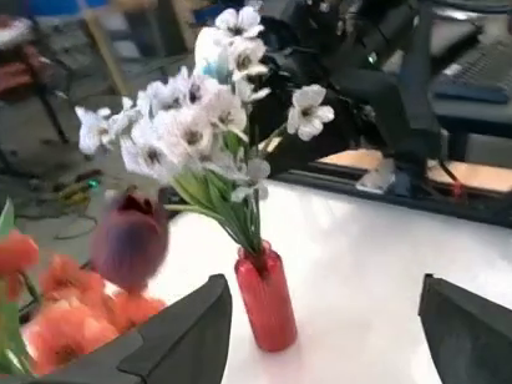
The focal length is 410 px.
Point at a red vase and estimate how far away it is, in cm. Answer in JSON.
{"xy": [267, 298], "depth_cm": 41.9}
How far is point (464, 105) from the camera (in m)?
0.806
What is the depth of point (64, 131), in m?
3.455
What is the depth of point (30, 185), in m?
2.900
